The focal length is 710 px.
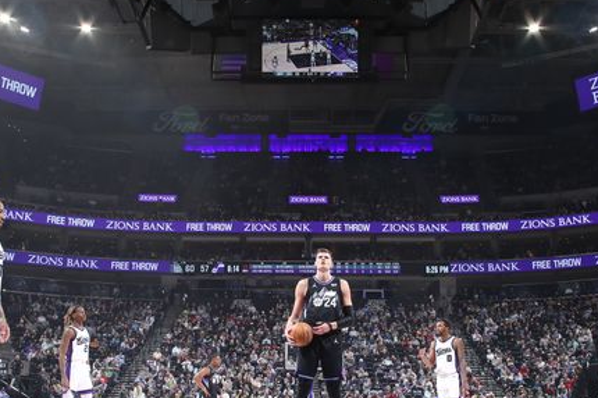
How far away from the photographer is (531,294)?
1255 inches

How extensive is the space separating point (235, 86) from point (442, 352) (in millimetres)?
15805

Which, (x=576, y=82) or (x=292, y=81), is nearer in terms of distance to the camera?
(x=292, y=81)

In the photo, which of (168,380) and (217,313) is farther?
(217,313)

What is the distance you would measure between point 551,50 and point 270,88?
11.1 m

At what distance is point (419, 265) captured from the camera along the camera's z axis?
31391 mm

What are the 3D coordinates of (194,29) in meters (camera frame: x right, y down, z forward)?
(-2.62, -4.22, 17.83)

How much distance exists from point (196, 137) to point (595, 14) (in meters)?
18.4

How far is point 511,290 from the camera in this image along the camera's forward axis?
32384 millimetres

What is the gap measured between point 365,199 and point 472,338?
8.94m

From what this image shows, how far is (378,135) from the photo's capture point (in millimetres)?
34086

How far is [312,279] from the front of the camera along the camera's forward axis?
708cm

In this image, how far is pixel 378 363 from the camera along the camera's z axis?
25.3 metres

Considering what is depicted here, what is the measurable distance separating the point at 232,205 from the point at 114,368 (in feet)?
36.7

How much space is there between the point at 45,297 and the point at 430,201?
18.1 metres

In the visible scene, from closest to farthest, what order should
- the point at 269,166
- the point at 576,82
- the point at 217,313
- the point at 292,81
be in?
the point at 292,81 < the point at 576,82 < the point at 217,313 < the point at 269,166

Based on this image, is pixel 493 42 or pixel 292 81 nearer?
pixel 292 81

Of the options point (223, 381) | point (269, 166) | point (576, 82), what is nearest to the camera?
point (223, 381)

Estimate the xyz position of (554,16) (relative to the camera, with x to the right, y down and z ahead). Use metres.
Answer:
(8.35, -5.97, 23.26)

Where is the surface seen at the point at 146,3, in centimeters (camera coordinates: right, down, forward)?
(-289, -371, 1357)

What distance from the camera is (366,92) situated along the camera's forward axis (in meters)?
21.9

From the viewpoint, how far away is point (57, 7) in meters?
22.7

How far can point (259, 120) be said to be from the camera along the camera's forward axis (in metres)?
32.1
